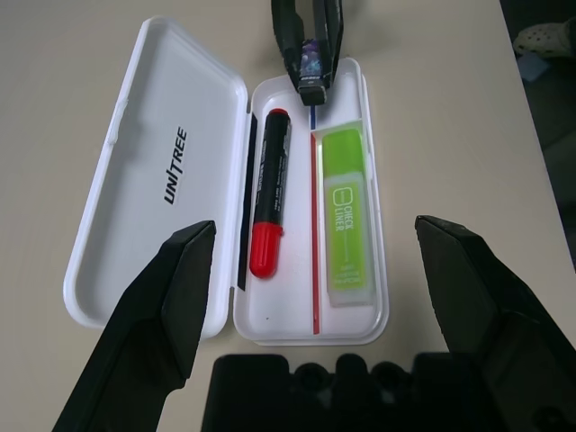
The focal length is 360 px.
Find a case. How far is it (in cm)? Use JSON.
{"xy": [183, 143], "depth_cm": 21.7}
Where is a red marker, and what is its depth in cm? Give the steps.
Location: (266, 229)
Opposite edges: (256, 192), (283, 194)
Size in pixels = √((283 - 256)² + (194 - 192)²) = 27 px
Real size ≈ 1.7 cm
Distance = focal length × real size / size in pixels = 360 × 1.7 / 27 = 22.7 cm
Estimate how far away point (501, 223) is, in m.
0.18
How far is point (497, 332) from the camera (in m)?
0.08
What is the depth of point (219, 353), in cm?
20.6
